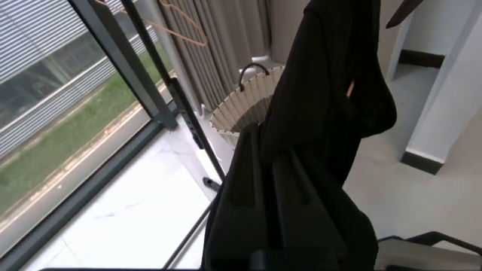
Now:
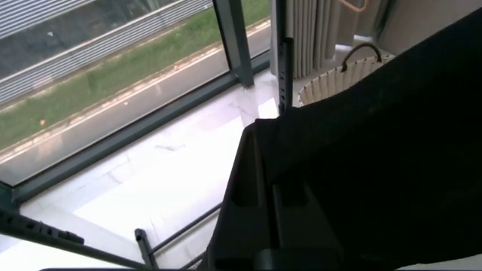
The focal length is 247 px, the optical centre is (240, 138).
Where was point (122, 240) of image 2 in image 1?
out of view
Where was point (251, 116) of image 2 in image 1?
[188, 154]
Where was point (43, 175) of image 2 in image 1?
out of view
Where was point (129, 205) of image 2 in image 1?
out of view
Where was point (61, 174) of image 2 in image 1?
out of view
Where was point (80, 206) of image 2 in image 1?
out of view
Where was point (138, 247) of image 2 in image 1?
out of view
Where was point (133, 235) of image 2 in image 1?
out of view
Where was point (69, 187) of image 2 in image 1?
out of view
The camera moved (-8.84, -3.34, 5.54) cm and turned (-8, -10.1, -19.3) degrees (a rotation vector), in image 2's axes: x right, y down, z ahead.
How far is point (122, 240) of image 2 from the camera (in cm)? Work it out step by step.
In image 1: out of view, so can't triangulate
Depth by eye ~ 113.8 cm
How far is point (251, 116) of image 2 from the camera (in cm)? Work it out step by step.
In image 1: (188, 154)
Lens distortion: small
With the camera's turn undone = (188, 154) rotated by (8, 10.1, 19.3) degrees = (235, 109)
Shift in x = 235 - 251 = -16 px
Pixels from centre = 235 - 240 = -5 px
Depth = (focal length * move right - pixels from centre * move ahead) / shift = (247 * (-8.84) - (-5) * 5.54) / (-16) = (-2183.48 - (-27.7)) / (-16) = -2155.78 / (-16) = 134.7 cm
